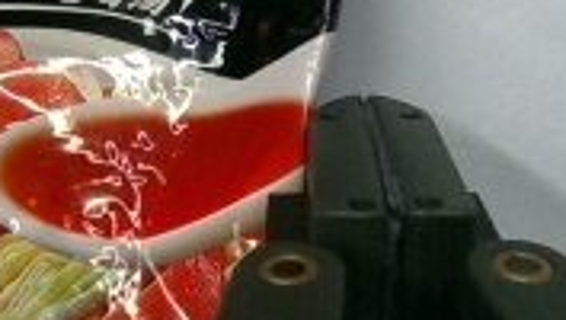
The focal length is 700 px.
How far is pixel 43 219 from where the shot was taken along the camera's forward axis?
0.298ft

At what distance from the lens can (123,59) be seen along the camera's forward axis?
0.313 ft

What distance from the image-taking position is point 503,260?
71 millimetres

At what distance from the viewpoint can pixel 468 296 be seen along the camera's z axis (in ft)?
0.23

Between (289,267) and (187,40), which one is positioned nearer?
(289,267)

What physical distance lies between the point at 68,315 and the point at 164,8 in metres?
0.04

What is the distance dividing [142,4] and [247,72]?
0.061 feet

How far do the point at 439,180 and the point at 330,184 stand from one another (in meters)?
0.01

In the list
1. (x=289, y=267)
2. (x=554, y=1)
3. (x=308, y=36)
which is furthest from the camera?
(x=554, y=1)

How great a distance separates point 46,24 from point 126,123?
0.067ft

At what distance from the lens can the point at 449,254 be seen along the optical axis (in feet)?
0.25

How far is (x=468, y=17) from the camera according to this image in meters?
0.13

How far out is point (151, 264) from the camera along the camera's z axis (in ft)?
0.29

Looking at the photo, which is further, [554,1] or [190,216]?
[554,1]

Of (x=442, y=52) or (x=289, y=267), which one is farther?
(x=442, y=52)

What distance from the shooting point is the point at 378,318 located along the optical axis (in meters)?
0.08

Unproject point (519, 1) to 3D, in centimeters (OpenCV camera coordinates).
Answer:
(4.4, -2.9, 12.5)

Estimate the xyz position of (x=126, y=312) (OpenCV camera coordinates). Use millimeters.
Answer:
(-19, 18, 87)

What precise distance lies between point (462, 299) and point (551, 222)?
5.1 cm

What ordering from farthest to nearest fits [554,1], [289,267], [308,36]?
[554,1] → [308,36] → [289,267]

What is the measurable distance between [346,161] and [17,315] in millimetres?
44

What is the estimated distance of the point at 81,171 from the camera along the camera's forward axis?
0.09 m

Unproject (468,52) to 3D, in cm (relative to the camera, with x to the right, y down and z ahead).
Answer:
(3.4, -2.0, 12.5)
